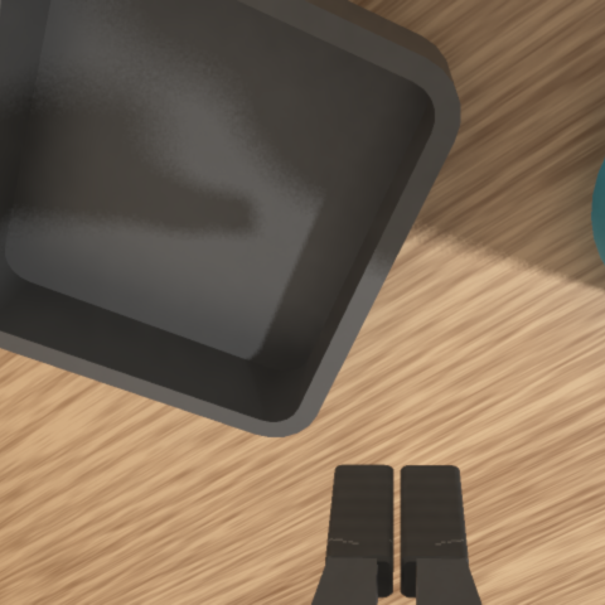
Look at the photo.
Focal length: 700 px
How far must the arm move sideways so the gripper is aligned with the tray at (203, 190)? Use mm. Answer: Left: 44 millimeters
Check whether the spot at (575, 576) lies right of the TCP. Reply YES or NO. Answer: YES
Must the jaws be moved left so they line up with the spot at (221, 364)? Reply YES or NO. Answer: YES
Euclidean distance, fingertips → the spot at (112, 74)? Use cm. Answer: About 10.4 centimeters
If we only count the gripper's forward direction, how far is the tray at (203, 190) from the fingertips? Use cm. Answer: About 7.2 centimeters
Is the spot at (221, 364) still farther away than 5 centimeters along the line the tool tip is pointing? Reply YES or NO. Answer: YES
